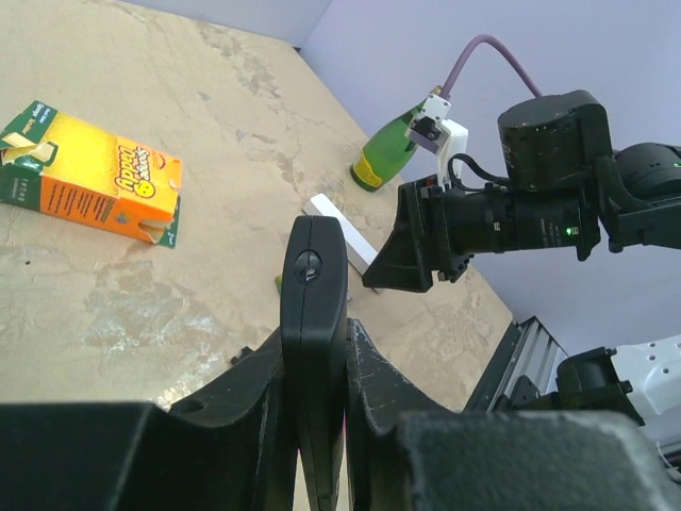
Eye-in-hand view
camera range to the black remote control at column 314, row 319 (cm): 8.1
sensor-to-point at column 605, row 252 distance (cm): 68.5
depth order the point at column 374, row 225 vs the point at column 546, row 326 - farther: point at column 546, row 326
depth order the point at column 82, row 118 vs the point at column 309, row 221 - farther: point at column 82, row 118
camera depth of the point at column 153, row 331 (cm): 32.1
